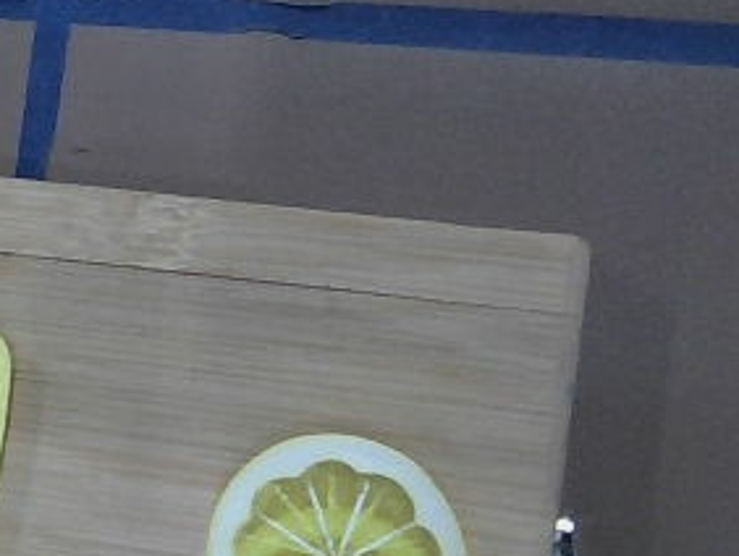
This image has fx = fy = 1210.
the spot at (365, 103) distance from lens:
30.6cm.
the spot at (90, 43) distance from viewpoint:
31.5cm.
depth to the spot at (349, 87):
30.7cm.
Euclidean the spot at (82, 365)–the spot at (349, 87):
9.6cm.
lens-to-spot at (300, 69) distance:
30.9cm.
